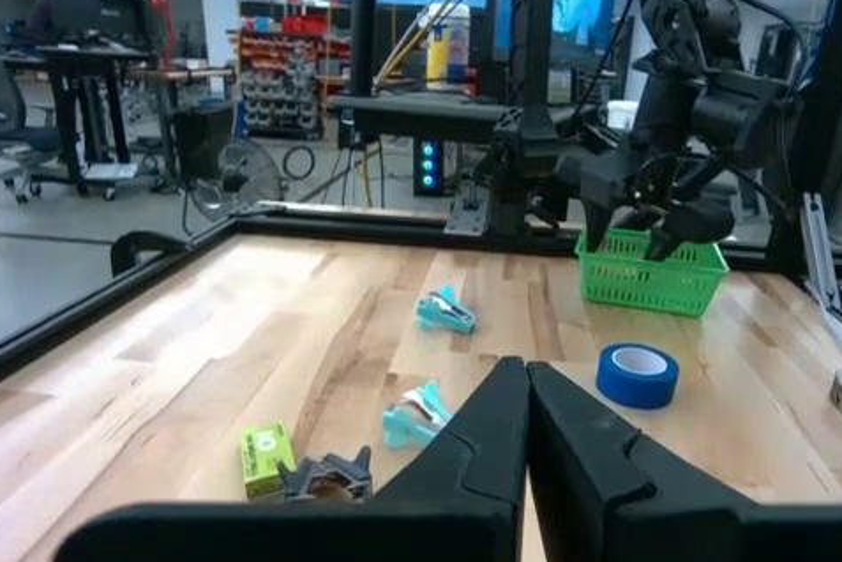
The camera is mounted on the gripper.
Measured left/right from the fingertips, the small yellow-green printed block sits 14 cm to the left.
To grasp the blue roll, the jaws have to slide right.
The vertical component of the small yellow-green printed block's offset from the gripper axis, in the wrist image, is 16 cm down.
